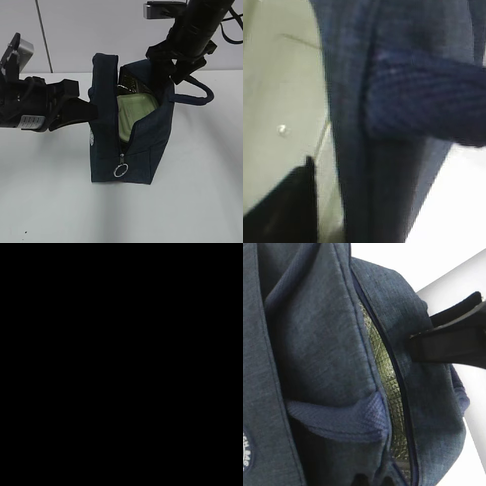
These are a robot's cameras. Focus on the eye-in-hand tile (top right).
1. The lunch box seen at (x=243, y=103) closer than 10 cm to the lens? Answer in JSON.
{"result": false}
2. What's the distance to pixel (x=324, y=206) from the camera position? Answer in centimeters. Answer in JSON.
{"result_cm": 19.3}
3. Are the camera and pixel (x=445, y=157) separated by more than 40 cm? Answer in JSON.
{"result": false}
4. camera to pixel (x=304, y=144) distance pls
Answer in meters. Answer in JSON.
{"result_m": 0.192}
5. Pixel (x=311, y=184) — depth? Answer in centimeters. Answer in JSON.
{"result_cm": 11.4}
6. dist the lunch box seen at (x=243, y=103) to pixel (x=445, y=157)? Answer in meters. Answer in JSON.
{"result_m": 0.127}
